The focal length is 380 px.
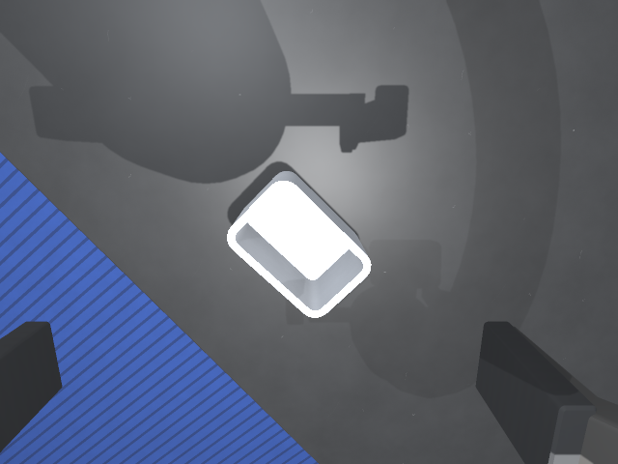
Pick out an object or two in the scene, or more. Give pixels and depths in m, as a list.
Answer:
- bin (299, 246): 0.394 m

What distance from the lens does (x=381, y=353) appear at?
43.2 centimetres

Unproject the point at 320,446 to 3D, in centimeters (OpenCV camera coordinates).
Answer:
(1.3, 25.7, 46.2)

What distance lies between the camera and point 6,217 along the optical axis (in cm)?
105.9

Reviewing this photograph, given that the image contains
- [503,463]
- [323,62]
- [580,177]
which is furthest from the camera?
[503,463]

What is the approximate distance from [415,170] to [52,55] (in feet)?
1.152

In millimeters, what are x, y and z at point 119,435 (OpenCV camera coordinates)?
(-619, 663, 1253)

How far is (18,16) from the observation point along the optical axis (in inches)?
13.25

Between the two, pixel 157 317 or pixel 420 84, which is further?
pixel 157 317

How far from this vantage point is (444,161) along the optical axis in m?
0.378

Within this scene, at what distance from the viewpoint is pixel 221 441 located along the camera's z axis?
126.9 centimetres

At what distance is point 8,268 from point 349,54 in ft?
3.923

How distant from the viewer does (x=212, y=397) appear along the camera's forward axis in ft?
4.018

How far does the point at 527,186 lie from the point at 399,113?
5.94 inches

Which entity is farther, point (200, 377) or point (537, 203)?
point (200, 377)

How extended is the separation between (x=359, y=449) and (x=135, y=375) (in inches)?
37.99

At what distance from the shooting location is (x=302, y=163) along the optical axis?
37.5cm

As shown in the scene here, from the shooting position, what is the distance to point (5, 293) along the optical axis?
1.117 meters
